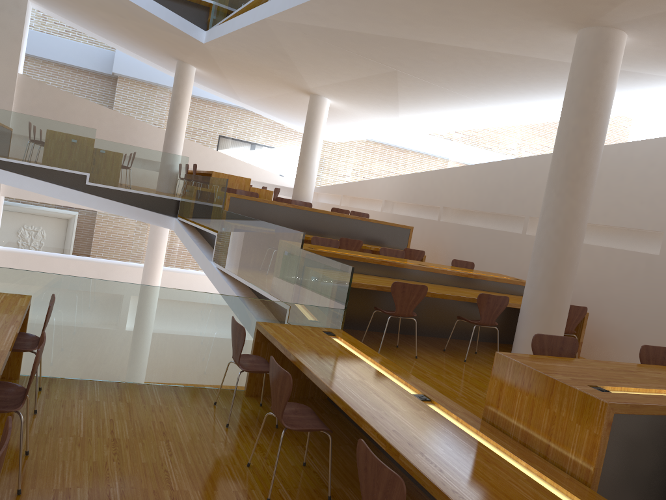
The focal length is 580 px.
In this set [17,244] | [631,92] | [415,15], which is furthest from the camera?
[17,244]

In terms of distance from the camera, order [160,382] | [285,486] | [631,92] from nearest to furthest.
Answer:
[285,486], [160,382], [631,92]

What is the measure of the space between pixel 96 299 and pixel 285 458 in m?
1.86

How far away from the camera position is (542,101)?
26.5ft

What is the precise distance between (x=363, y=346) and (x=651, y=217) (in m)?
4.09

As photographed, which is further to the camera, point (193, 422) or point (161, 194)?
point (161, 194)

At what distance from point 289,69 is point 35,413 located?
790cm

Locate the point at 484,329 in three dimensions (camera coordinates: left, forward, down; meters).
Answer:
(-1.81, 6.89, 0.95)

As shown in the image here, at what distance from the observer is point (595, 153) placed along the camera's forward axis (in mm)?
5228

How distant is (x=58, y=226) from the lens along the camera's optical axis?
14.1 metres

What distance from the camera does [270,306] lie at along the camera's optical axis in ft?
15.5

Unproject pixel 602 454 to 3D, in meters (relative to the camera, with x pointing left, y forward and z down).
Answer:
(-1.18, 2.53, 0.89)

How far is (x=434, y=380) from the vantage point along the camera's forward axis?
4720 mm

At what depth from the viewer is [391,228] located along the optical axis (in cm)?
949

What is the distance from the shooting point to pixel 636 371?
3.37 m

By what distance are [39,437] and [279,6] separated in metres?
5.70

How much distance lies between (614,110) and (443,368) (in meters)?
4.40

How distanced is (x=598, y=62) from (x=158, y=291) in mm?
4284

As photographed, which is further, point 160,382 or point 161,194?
point 161,194

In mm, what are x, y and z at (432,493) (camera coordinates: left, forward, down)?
(-392, 2262, 953)

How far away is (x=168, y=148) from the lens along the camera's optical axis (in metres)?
12.9

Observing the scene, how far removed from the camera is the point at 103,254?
48.0 ft

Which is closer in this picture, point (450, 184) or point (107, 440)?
point (107, 440)
